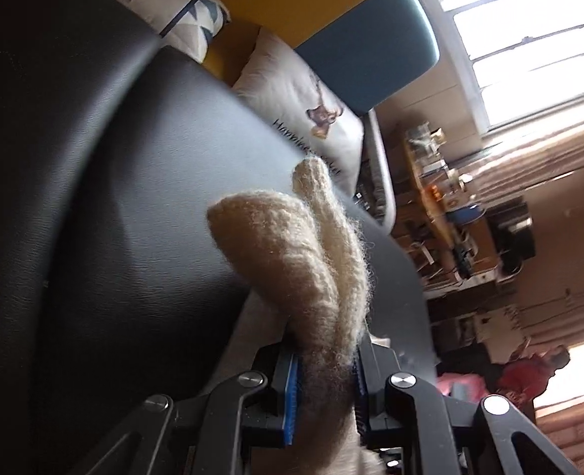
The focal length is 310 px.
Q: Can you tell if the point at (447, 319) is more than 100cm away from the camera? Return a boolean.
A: True
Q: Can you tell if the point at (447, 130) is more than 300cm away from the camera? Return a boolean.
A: False
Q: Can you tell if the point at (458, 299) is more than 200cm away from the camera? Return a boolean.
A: True
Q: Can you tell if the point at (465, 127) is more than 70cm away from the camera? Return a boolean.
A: True
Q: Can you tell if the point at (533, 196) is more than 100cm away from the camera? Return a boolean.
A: True
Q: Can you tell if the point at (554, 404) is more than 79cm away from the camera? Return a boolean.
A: True
